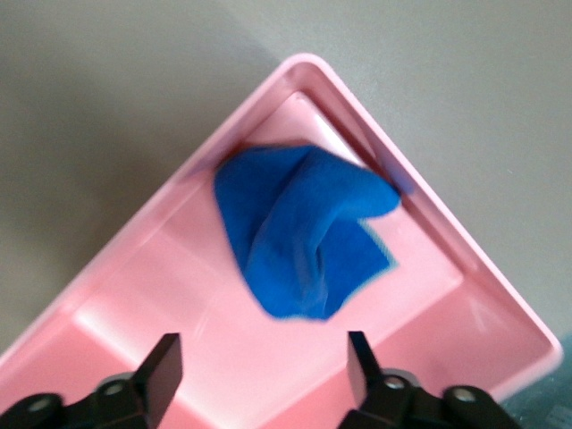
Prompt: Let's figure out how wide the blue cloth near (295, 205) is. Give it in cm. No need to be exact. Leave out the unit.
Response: 12

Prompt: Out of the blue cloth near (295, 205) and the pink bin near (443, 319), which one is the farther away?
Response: pink bin

